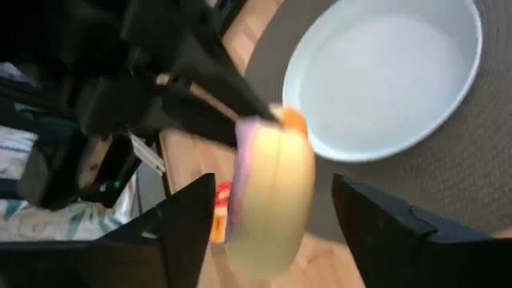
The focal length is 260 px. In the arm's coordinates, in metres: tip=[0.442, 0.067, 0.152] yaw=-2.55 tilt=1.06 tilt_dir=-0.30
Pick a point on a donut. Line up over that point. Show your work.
Donut: pixel (268, 192)
Where the gripper would land: (279, 186)
Error right in the picture ≈ 0.011 m (measured parallel to the ground, though from here the point appears left of the landing spot)
Error up in the picture ≈ -0.006 m
Picture right, in the arm's axes = (cos(yaw), sin(yaw)) = (cos(-2.55), sin(-2.55)) = (-0.830, -0.558)
Picture up, in the arm's axes = (-sin(yaw), cos(yaw)) = (0.558, -0.830)
Move = error right * picture right + error up * picture up = 0.011 * (-0.830, -0.558) + (-0.006) * (0.558, -0.830) = (-0.012, -0.001) m
Target = tip + move = (0.442, 0.067) + (-0.012, -0.001) = (0.430, 0.066) m
Distance to move = sqrt((-0.012)^2 + (-0.001)^2) = 0.012 m
Already lined up (within 0.02 m)? 0.012 < 0.02, so yes
